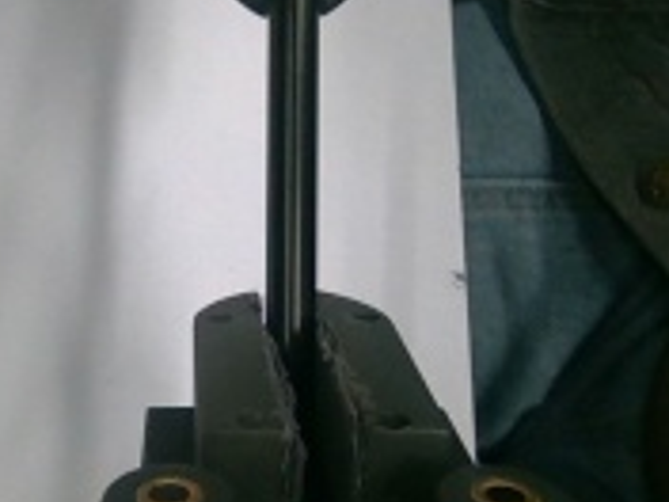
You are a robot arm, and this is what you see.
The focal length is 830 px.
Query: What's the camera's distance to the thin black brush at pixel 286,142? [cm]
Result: approx. 9.1 centimeters
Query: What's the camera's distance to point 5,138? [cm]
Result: approx. 17.2 centimeters
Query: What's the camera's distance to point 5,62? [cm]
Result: approx. 17.8 centimeters
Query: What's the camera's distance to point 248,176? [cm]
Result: approx. 18.1 centimeters
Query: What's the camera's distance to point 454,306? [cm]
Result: approx. 18.0 centimeters
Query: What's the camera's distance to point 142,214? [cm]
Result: approx. 17.2 centimeters
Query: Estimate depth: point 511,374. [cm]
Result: approx. 30.5 centimeters
